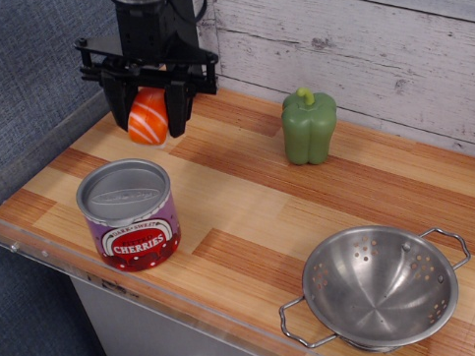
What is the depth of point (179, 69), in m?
0.430
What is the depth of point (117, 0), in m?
0.381
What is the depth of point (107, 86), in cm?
43.2
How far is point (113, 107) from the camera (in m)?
0.446
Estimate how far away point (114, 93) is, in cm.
43.7
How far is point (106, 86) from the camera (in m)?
0.432
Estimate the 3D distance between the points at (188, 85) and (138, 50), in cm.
4.1
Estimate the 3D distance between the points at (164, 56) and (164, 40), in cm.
1.1
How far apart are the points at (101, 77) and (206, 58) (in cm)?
7.7
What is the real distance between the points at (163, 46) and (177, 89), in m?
0.031
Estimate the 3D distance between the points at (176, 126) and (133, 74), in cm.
4.9
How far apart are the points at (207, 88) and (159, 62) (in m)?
0.039
